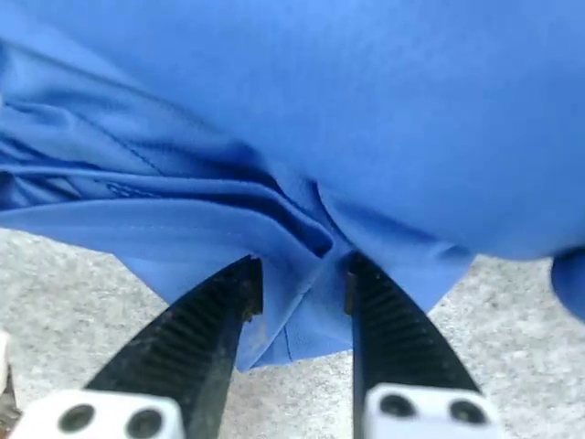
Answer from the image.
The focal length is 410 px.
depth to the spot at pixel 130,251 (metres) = 0.134
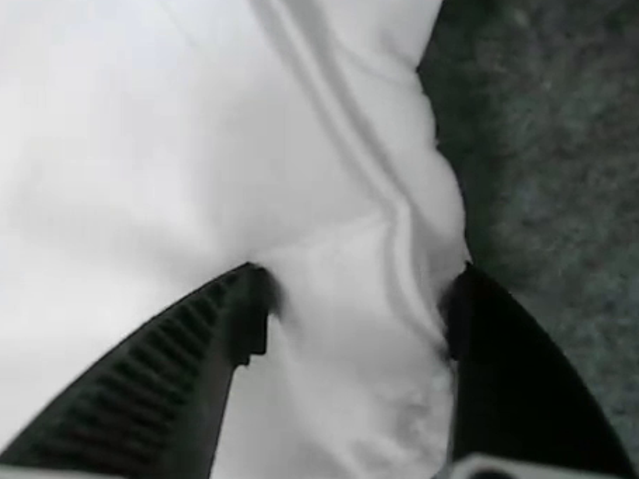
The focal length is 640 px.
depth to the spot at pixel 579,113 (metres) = 0.101
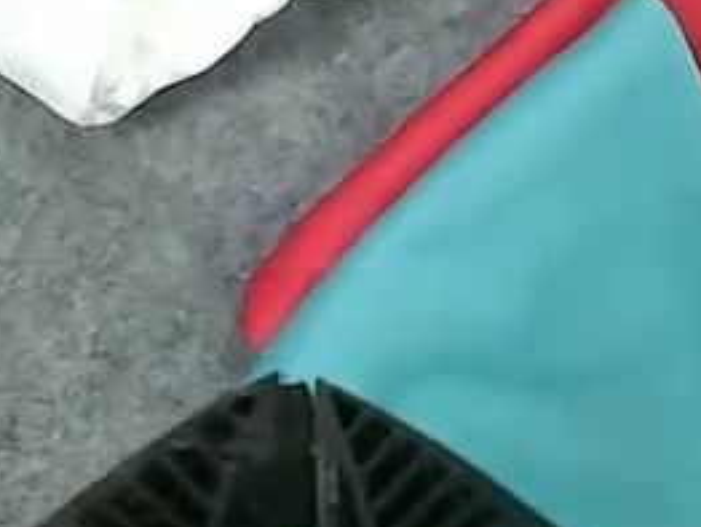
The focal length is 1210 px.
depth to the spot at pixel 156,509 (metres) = 0.110
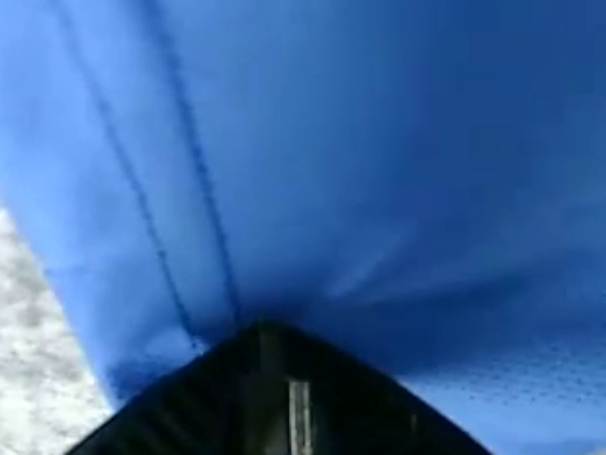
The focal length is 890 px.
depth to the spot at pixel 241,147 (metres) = 0.095
